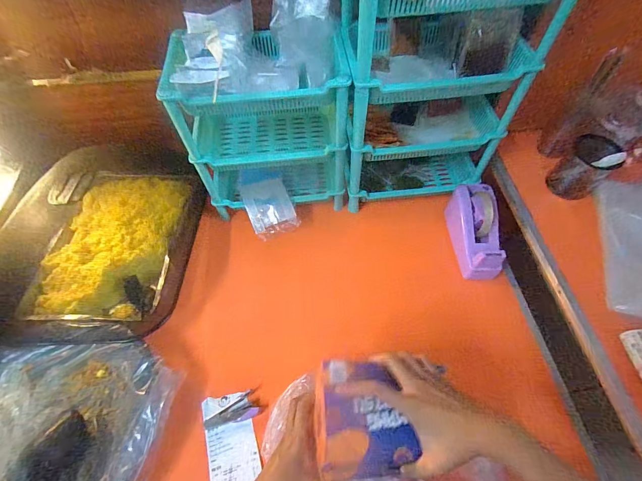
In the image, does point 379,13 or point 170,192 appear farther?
point 170,192

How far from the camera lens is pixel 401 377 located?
40.3 cm

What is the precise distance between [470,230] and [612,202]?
0.259m

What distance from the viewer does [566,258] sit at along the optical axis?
0.625 meters

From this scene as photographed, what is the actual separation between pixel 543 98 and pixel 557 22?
1.035 feet

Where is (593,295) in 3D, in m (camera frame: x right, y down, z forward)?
(0.483, 0.097, 0.578)

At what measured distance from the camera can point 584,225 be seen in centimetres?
62.0

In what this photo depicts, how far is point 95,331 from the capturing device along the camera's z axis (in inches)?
23.49

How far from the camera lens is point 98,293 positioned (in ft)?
2.113

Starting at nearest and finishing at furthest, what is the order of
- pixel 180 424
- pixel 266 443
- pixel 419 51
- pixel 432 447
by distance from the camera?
pixel 432 447 → pixel 266 443 → pixel 180 424 → pixel 419 51

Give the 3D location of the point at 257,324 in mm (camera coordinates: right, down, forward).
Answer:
(-129, 171, 664)

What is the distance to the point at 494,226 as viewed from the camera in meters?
0.673

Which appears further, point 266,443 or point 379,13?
point 266,443

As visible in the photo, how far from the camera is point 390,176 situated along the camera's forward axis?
32.56 inches

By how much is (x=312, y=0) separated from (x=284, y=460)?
71.7cm

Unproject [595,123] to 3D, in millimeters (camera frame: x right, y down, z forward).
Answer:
(574, -244, 682)

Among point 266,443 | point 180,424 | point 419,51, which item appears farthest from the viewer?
point 419,51

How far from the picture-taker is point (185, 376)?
0.591 m

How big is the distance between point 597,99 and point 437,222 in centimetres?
40.0

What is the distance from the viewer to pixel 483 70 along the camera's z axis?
0.565 m

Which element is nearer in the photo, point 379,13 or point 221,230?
point 379,13

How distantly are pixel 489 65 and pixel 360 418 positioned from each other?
593 millimetres

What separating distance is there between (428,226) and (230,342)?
50.4 cm
